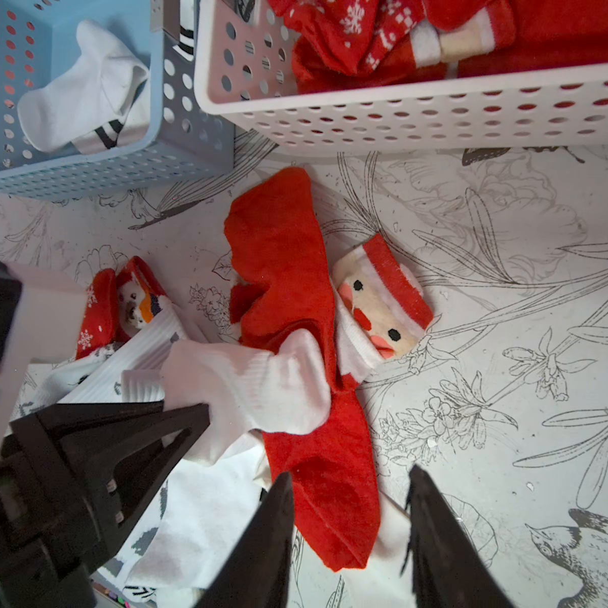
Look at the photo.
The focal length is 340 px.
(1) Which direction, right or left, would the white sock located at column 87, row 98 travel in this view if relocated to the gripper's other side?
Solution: Right
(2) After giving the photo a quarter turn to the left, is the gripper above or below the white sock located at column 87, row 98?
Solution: Above
